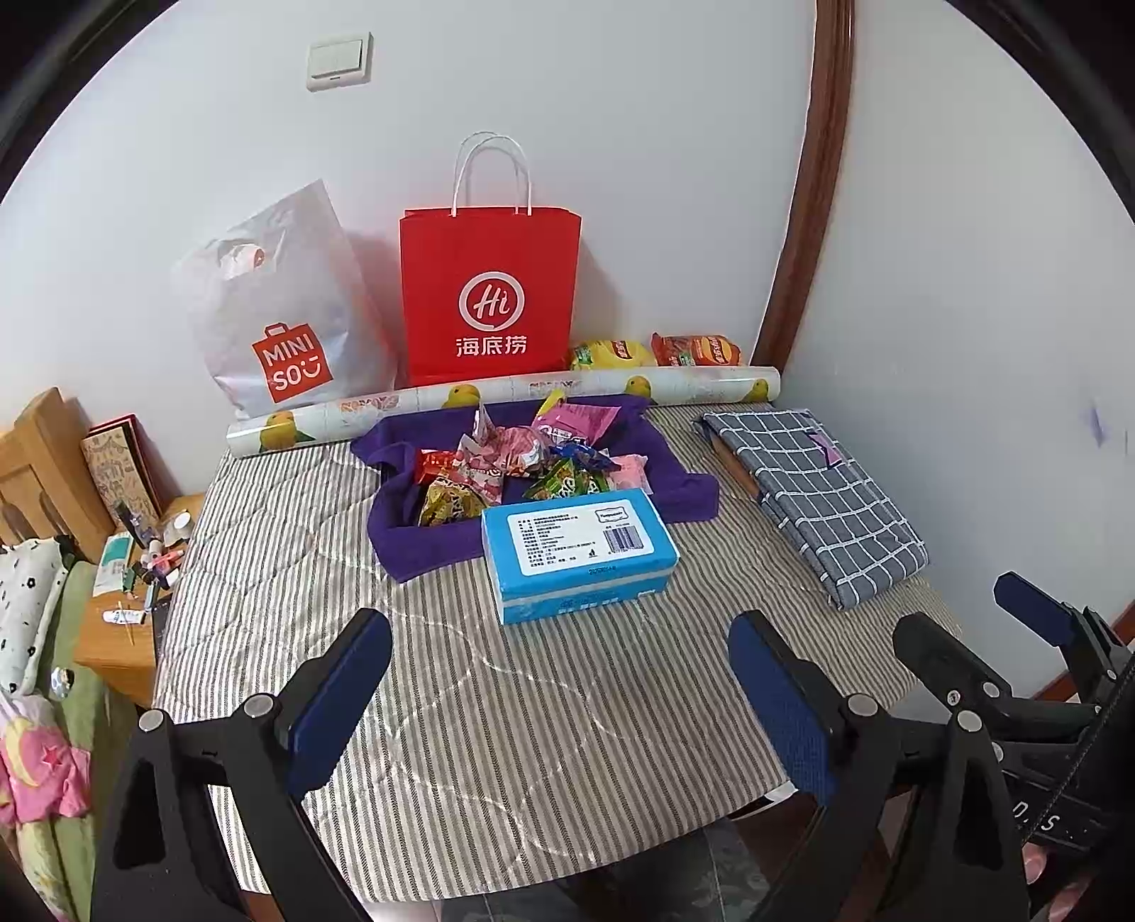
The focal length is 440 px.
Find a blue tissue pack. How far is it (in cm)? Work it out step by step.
Position in the image: (579, 550)
Edge pixels: (571, 496), (590, 607)
Span in the image = √((590 − 571)² + (607 − 496)²) = 113 px
Physical span ≈ 9.9 cm
Depth = focal length × physical span ÷ span in the image = 440 × 9.9 ÷ 113 = 38.5 cm
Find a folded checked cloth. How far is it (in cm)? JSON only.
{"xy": [815, 489], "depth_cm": 50.7}
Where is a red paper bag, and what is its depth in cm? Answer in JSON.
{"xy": [490, 291], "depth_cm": 50.6}
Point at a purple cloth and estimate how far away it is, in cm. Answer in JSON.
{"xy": [419, 538], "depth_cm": 37.5}
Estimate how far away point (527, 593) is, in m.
0.334
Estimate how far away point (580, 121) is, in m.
0.455
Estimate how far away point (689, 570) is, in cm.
42.1
